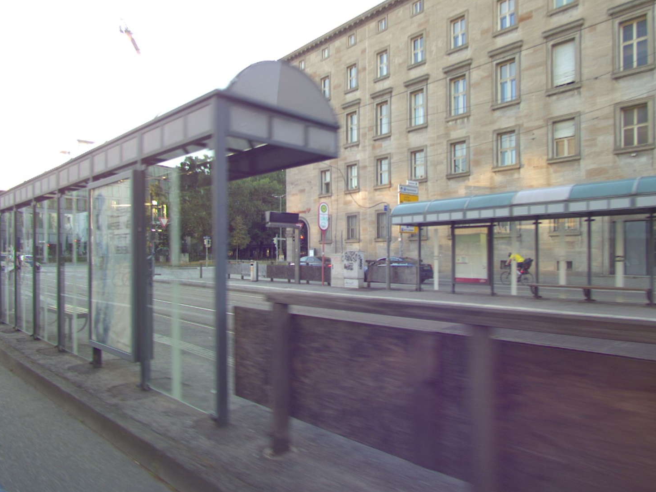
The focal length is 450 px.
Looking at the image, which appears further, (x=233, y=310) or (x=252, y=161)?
(x=233, y=310)

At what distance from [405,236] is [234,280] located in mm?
30557

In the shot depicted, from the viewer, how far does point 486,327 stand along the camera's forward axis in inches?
364

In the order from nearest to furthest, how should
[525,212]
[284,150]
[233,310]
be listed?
[284,150]
[525,212]
[233,310]

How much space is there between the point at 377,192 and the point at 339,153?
103 ft

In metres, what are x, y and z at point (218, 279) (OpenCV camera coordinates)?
(-0.83, 0.25, 3.41)

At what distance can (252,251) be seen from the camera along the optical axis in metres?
24.8

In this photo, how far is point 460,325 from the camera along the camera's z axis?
9.52 meters

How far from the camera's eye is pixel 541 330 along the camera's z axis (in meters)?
8.82

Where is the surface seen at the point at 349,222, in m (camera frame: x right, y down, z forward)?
(1.84, -1.92, 37.98)

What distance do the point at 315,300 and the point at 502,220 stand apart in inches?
253

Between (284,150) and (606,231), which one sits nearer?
(284,150)

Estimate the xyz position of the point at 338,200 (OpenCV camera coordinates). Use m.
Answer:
(0.94, -3.79, 38.67)

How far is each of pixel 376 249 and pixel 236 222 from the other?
32.3m

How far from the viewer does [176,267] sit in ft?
12.7

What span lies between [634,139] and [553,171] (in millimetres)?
4052

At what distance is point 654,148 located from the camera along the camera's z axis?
72.4 ft

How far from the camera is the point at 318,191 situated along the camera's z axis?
40.7 m

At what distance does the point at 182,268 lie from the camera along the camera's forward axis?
393cm

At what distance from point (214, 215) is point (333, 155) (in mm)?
1471

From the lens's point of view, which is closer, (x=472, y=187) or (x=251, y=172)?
(x=251, y=172)

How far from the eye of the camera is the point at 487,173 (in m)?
28.6

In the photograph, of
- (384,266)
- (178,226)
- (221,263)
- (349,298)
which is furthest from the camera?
(384,266)
